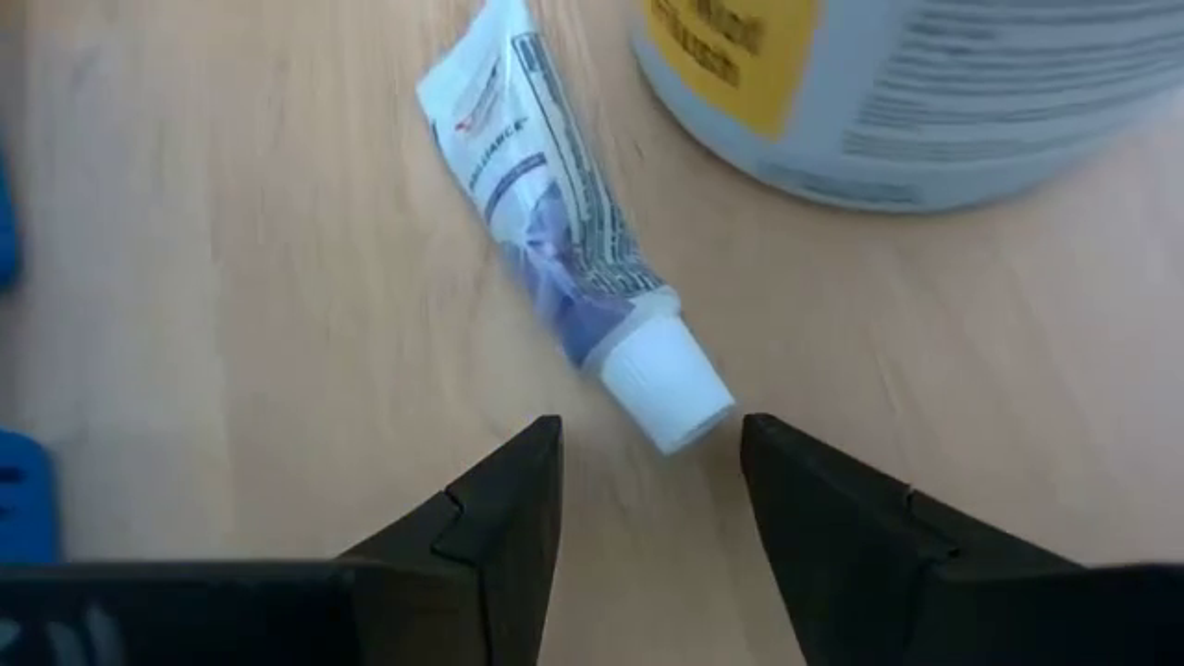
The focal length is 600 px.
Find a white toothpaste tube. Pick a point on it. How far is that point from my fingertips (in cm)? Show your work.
Where the fingertips would meet: pixel (652, 439), depth ≈ 10.9 cm
White toothpaste tube: pixel (511, 145), depth ≈ 11.6 cm
Forward = object depth − fingertip depth = 11.6 − 10.9 = 0.7 cm
Right of the fingertips ≈ -2.7 cm
Down from the fingertips ≈ -5.6 cm
Distance = √(forward² + right² + down²) = √(0.7² + (-2.7)² + (-5.6)²) = 6.3 cm
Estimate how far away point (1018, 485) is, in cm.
10.5
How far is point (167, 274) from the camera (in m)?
0.14
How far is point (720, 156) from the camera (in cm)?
12.1
